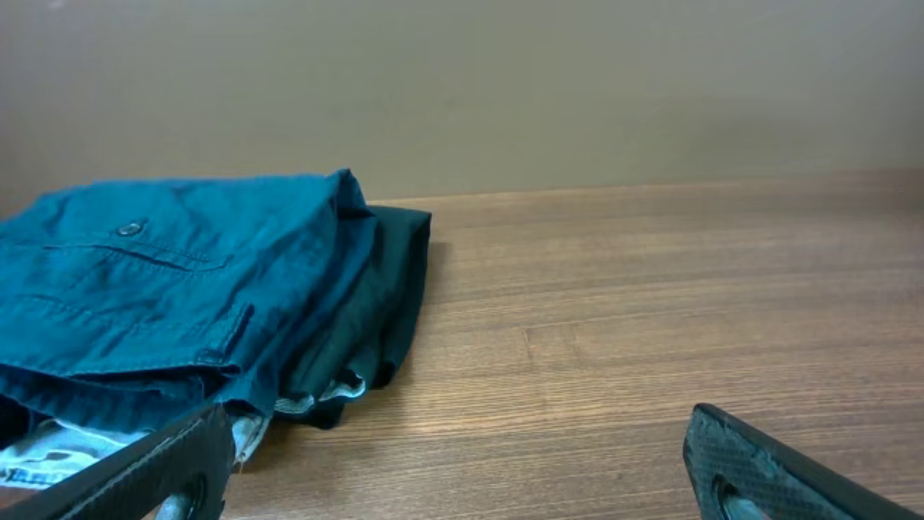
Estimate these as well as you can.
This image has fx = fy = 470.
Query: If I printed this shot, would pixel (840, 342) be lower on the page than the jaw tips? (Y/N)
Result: N.
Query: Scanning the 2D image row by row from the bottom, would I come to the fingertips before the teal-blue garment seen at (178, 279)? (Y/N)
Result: Y.
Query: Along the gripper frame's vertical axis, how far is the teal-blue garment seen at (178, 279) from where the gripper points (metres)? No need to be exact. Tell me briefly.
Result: It's 0.06 metres down in the gripper's frame.
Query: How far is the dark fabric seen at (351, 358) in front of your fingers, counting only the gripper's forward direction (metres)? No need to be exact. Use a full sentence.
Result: Only counting the approach direction, the dark fabric seen at (351, 358) is forward of the fingertip plane by 0.16 metres.
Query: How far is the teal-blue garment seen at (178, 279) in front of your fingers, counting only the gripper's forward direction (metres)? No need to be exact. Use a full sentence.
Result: Only counting the approach direction, the teal-blue garment seen at (178, 279) is forward of the fingertip plane by 0.18 metres.
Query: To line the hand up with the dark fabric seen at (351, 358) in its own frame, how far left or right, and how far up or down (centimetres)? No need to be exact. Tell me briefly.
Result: It's 7 centimetres left and 11 centimetres down.
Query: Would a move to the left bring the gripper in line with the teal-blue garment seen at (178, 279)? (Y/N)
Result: Y
